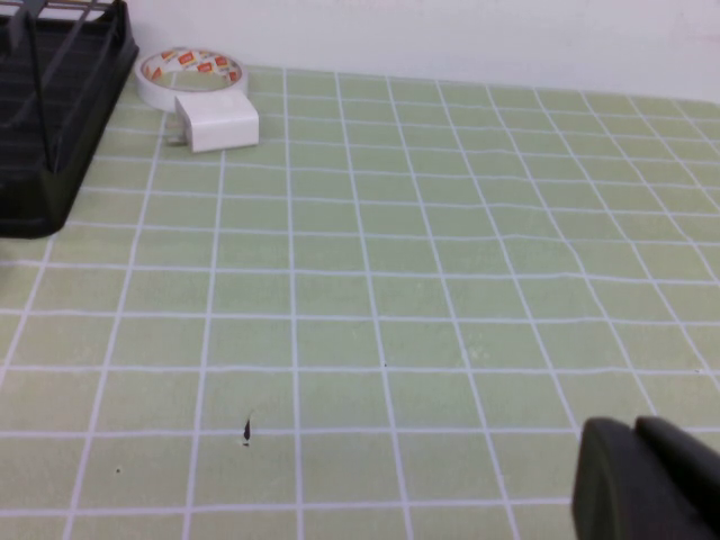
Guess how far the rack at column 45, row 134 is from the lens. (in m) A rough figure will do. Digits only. 0.42
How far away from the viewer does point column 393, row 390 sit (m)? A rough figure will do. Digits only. 0.37
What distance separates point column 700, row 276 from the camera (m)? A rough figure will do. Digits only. 0.49
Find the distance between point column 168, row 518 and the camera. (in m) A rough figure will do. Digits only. 0.30
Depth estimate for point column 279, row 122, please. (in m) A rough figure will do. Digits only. 0.58
